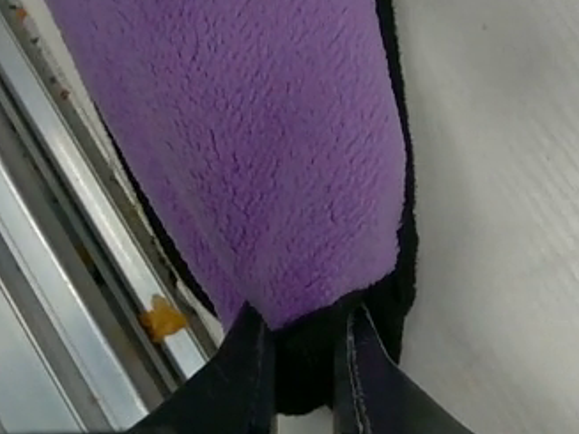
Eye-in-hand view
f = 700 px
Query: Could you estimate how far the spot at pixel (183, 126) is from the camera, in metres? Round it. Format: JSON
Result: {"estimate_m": 0.13}
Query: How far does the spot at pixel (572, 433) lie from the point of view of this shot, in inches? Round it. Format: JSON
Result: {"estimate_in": 6}
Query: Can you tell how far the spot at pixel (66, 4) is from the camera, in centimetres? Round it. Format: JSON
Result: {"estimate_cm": 14}
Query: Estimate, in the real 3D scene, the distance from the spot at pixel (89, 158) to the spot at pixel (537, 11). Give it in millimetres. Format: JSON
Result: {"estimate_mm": 121}
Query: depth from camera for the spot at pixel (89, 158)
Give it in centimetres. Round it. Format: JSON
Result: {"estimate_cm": 19}
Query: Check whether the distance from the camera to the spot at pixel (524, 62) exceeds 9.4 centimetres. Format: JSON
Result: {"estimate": true}
